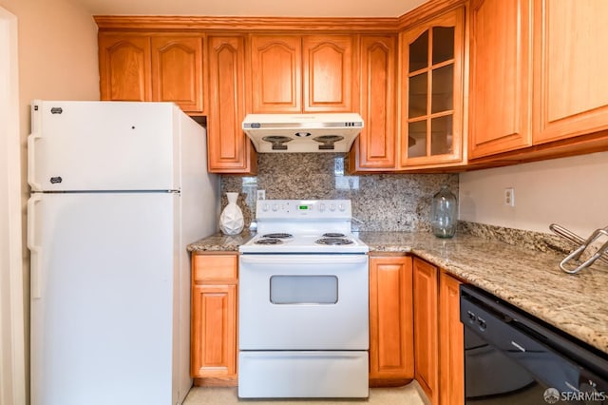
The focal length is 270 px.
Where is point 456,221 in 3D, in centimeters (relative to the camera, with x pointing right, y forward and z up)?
(117, 207, -15)

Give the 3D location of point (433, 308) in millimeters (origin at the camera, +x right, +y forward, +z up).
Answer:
(671, 1394, -548)

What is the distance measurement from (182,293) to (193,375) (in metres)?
0.54

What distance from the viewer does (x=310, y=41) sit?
188 centimetres

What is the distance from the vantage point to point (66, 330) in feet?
4.58

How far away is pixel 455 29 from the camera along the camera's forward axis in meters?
1.60

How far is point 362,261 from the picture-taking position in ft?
5.16

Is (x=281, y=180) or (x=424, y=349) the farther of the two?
(x=281, y=180)

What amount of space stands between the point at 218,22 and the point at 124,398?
2313 mm

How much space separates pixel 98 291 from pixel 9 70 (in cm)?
114

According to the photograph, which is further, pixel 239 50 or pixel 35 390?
pixel 239 50

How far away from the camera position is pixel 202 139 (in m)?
1.87

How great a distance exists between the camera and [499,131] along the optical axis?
1.29m

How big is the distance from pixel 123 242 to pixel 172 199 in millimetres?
337

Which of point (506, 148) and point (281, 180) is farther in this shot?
point (281, 180)

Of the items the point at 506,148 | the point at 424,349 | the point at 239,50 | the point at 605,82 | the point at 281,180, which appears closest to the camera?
the point at 605,82

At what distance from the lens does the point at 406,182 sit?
224 centimetres

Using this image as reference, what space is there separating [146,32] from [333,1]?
1278 millimetres

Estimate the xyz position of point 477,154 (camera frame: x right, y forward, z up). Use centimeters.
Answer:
(96, 149, 27)

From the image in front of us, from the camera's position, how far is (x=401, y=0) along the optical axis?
1.67 meters

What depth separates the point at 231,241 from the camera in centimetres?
181

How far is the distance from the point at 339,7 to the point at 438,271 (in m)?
1.70

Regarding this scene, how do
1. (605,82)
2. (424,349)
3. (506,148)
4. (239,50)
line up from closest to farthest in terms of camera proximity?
1. (605,82)
2. (506,148)
3. (424,349)
4. (239,50)
